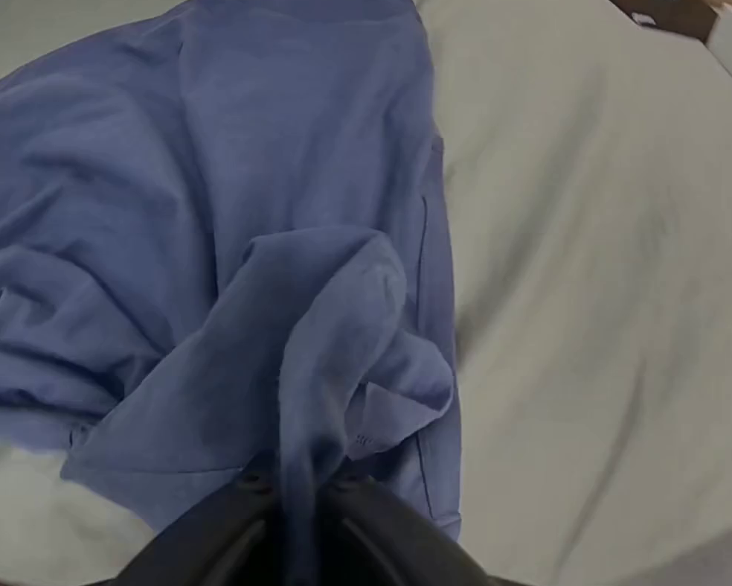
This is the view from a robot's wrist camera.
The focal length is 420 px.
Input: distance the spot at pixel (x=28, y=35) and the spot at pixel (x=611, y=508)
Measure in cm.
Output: ~77 cm
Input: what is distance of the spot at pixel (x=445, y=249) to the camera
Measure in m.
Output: ~0.21 m
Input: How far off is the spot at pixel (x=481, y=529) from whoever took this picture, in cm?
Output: ~16 cm
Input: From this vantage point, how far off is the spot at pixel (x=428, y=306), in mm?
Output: ~192 mm
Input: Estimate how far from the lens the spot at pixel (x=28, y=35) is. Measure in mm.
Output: ~383 mm
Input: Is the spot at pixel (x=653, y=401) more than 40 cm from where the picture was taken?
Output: No
